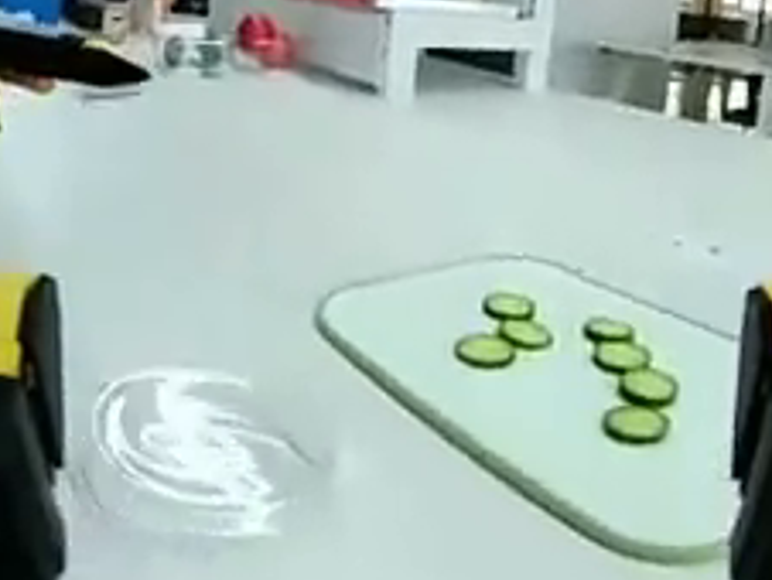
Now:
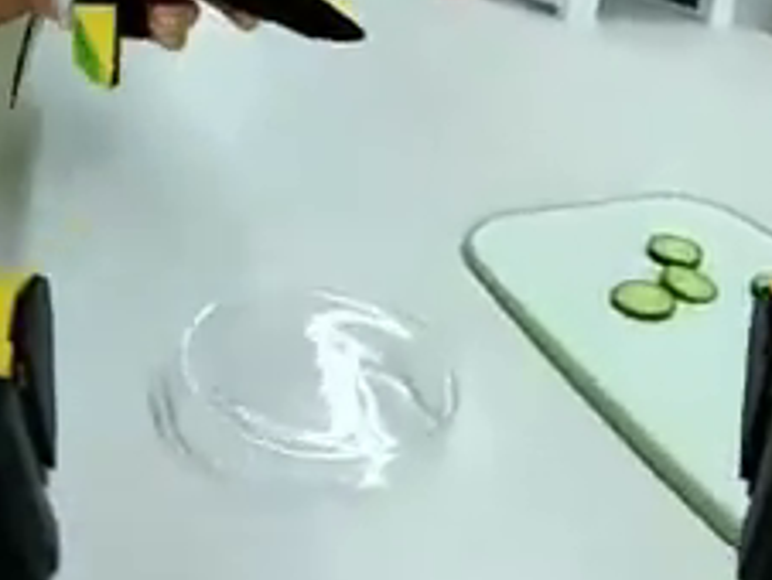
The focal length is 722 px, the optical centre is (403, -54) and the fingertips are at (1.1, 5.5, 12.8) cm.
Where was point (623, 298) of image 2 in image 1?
[466, 351]
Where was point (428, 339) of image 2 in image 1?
[298, 400]
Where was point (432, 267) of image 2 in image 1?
[288, 339]
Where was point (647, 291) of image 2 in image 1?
[487, 343]
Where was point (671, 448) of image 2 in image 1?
[546, 483]
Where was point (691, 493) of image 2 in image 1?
[582, 522]
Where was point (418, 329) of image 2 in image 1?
[279, 393]
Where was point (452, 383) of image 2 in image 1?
[329, 435]
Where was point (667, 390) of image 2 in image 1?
[524, 429]
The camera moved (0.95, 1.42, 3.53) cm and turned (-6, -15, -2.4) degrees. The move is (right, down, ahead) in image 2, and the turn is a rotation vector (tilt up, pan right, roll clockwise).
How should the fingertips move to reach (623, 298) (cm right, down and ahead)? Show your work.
In image 1: (466, 351)
Lens distortion: too large to triangulate
Depth by eye ≈ 30.4 cm
Right of the camera ≈ 10.5 cm
Down from the camera ≈ 16.8 cm
From the fingertips = (right, down, depth) − fingertips = (10.5, 16.8, 30.4) − (1.1, 5.5, 12.8) = (9.4, 11.3, 17.6) cm
Between the fingers? no
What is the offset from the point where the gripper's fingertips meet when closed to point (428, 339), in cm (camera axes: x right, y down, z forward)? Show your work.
In image 1: (298, 400)
Lens distortion: too large to triangulate
Depth by eye ≈ 27.6 cm
Right of the camera ≈ 1.1 cm
Down from the camera ≈ 16.8 cm
From the fingertips = (right, down, depth) − fingertips = (1.1, 16.8, 27.6) − (1.1, 5.5, 12.8) = (0.0, 11.3, 14.8) cm
Between the fingers? no
